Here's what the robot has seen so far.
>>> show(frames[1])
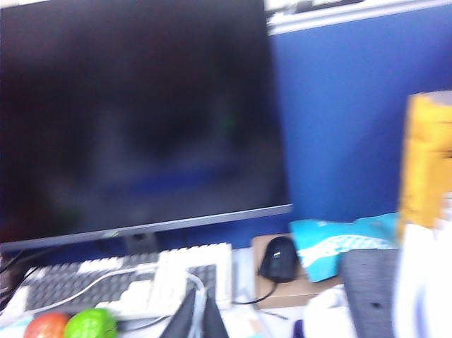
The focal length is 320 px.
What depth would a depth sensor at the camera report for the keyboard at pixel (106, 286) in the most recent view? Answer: 62.0 centimetres.
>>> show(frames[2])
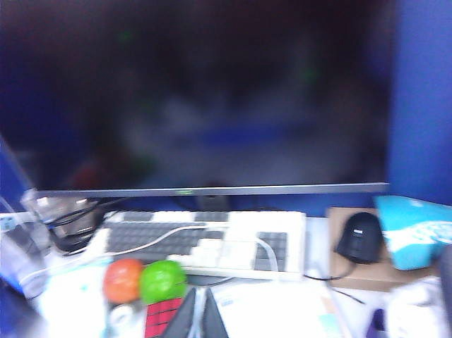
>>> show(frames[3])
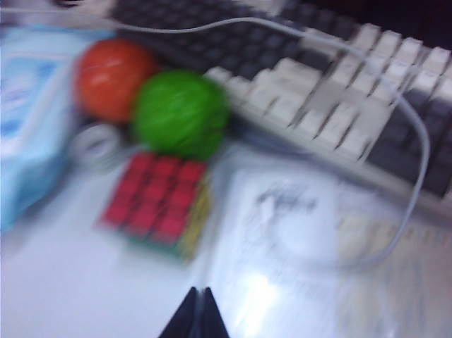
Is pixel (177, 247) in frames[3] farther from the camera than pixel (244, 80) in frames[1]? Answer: No.
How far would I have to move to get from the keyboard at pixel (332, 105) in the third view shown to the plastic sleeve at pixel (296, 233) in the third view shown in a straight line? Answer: 11.4 centimetres.
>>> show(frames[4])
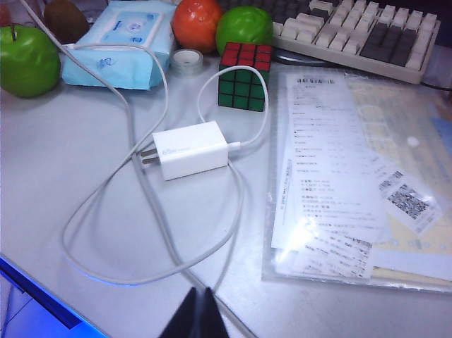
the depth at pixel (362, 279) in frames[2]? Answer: 50.8 centimetres.
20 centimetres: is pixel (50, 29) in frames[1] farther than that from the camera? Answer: Yes.
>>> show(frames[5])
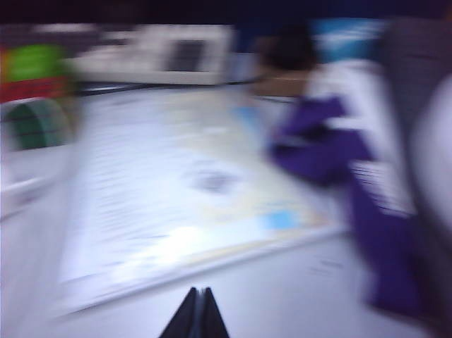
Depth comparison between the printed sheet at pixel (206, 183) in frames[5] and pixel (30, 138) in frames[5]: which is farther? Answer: Pixel (30, 138) in frames[5].
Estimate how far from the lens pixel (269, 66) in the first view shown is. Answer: 43.8 centimetres.
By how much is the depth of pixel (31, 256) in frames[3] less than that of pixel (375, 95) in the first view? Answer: 31.7 centimetres.
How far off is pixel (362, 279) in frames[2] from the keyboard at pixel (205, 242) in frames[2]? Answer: 27.8 centimetres.
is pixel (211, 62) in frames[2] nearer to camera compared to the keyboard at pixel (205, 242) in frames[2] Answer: Yes.
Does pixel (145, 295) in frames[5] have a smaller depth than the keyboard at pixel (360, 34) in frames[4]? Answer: Yes.
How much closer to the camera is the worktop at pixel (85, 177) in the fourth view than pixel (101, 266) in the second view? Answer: 28.7 centimetres.
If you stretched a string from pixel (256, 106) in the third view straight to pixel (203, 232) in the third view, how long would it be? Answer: 12.0 centimetres.
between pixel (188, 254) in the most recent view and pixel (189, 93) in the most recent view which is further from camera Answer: Pixel (189, 93) in the most recent view.
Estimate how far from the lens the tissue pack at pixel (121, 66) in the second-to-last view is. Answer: 39.1 centimetres.
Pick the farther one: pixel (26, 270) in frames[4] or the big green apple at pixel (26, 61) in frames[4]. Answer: The big green apple at pixel (26, 61) in frames[4].
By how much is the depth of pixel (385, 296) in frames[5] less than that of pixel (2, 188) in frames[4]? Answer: 10.0 centimetres.
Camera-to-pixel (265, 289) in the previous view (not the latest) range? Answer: 24.9 centimetres.
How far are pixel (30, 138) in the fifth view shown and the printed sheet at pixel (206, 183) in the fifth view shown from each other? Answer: 20.8 centimetres.
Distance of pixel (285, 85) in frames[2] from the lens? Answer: 40.5 centimetres.
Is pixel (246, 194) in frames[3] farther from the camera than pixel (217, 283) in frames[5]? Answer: Yes.
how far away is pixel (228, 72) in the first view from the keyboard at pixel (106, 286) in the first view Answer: 46.5 centimetres.
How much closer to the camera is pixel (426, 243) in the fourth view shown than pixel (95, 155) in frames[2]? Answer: 26.6 centimetres.
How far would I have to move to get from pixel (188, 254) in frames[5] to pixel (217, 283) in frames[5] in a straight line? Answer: 3.0 centimetres.
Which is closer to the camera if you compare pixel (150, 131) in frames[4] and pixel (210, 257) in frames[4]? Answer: Pixel (210, 257) in frames[4].
